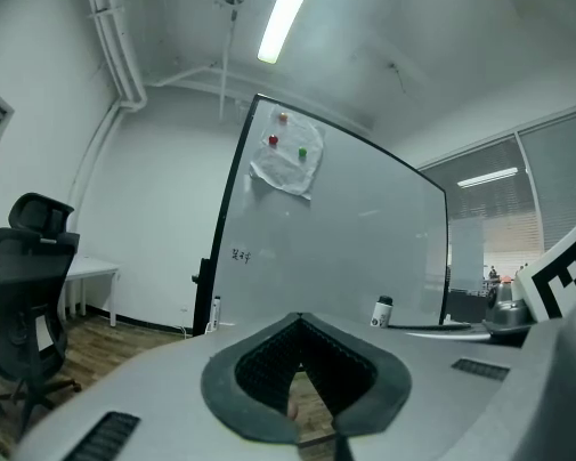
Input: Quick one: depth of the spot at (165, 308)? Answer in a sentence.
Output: The depth of the spot at (165, 308) is 1.77 m.
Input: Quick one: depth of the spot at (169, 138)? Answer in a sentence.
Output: The depth of the spot at (169, 138) is 1.90 m.
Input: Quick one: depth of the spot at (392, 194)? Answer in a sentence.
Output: The depth of the spot at (392, 194) is 0.66 m.
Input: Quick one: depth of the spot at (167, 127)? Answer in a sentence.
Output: The depth of the spot at (167, 127) is 1.89 m.
